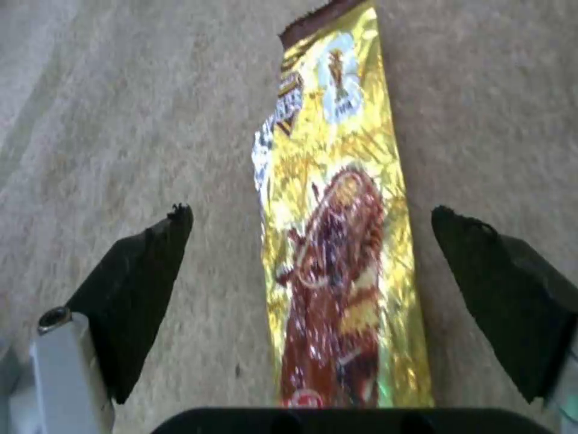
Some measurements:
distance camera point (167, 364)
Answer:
18.0 cm.
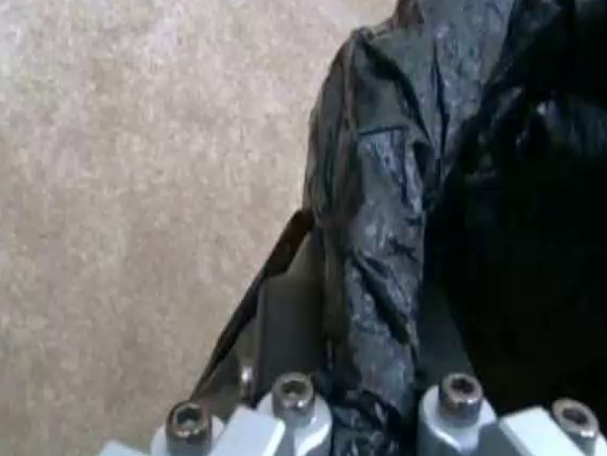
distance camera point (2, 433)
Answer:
32.9 cm.
